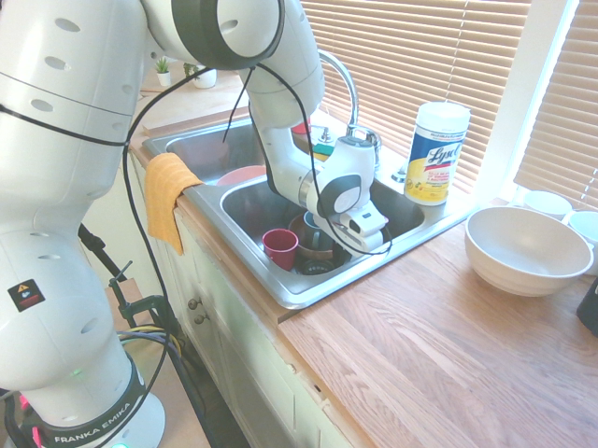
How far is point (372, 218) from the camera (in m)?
0.74
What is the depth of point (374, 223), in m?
0.74
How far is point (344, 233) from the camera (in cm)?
80.8
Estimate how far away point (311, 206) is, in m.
0.66
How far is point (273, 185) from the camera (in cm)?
71.7
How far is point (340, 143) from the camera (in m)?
0.68
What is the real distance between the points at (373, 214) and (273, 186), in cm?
21.1
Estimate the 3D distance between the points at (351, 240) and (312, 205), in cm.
17.3
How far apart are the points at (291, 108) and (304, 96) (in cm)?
2.3
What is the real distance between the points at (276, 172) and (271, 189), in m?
0.05
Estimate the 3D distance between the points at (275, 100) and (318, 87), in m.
0.06
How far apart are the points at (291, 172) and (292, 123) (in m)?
0.17
